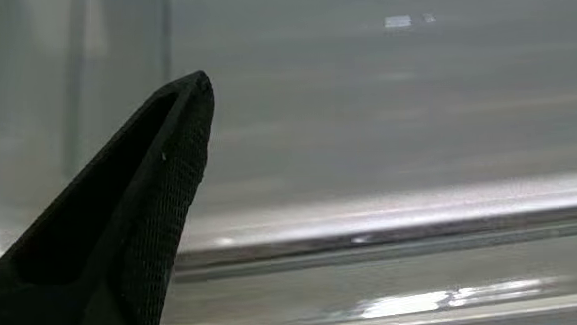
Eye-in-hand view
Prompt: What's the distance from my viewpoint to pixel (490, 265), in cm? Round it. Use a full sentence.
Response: Seen from the camera, pixel (490, 265) lies at a depth of 31 centimetres.

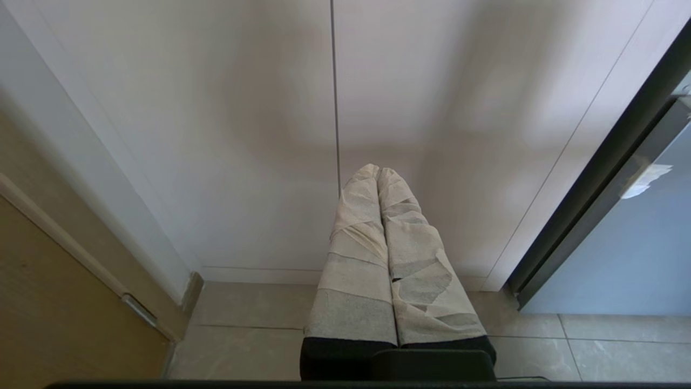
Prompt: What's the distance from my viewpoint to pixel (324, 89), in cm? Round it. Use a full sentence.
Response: Seen from the camera, pixel (324, 89) lies at a depth of 63 centimetres.

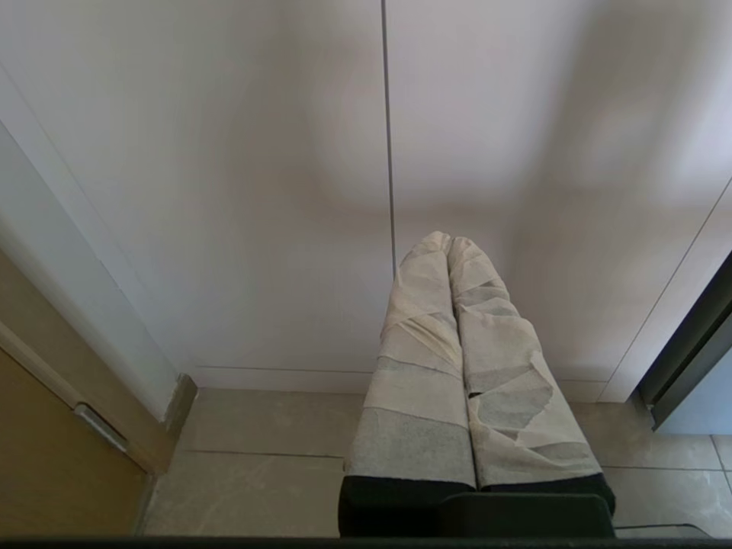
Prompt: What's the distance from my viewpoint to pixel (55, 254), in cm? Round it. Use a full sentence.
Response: Seen from the camera, pixel (55, 254) lies at a depth of 75 centimetres.

